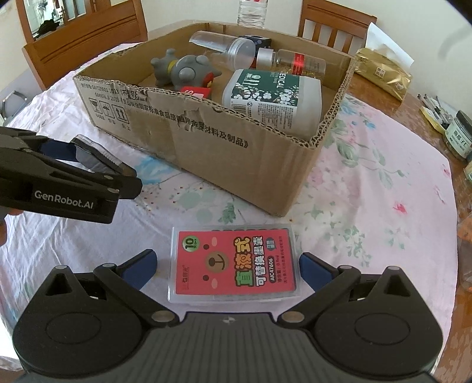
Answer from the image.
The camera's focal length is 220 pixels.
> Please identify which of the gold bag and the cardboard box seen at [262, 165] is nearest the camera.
cardboard box
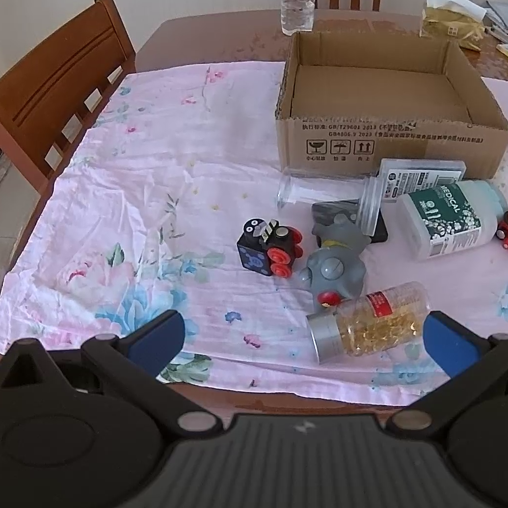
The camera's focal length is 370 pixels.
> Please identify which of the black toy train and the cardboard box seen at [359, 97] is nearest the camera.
black toy train
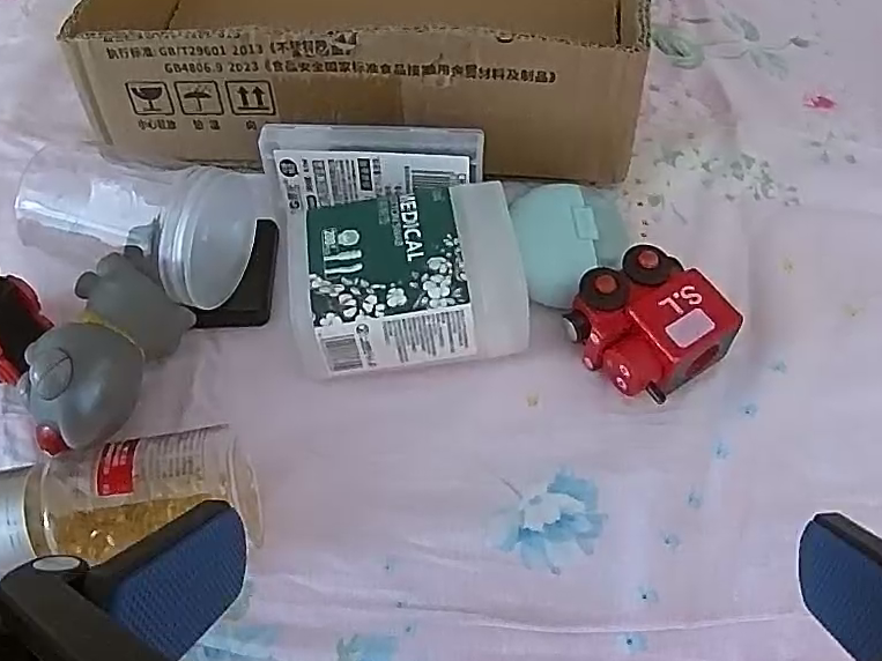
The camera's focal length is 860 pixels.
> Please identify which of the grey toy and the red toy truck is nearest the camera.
grey toy
